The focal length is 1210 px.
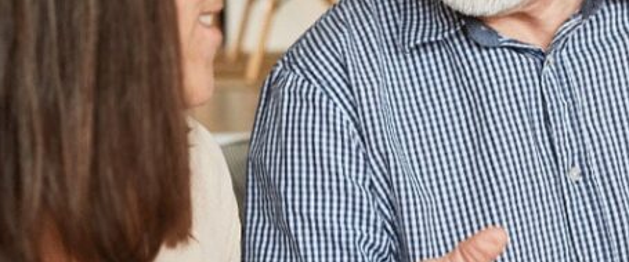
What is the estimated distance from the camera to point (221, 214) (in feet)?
3.66

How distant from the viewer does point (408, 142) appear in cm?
134

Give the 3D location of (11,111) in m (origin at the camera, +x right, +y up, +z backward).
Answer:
(-0.20, 0.01, -0.81)

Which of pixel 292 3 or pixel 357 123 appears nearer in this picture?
pixel 357 123

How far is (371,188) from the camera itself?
52.6 inches

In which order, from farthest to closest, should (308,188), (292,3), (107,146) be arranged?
(292,3) > (308,188) > (107,146)

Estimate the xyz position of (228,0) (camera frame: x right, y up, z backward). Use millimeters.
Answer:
(-331, 506, -4684)

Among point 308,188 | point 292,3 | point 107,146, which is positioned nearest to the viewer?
point 107,146

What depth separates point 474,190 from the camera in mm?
1333

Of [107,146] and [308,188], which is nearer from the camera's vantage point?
[107,146]

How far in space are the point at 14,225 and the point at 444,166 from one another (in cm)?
63

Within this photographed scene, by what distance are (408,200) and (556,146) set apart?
0.58ft

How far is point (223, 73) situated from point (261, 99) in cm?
225

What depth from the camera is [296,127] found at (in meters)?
1.33

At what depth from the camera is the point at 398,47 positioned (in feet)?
4.50

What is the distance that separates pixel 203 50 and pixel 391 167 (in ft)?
1.47

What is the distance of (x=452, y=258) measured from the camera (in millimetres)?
915

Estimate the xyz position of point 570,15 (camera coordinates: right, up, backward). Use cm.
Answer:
(30, 13, -140)

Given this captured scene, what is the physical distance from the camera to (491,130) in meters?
1.35

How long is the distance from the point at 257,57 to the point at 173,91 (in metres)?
2.55

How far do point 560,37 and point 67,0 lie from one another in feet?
2.35

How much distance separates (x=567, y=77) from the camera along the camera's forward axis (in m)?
1.36
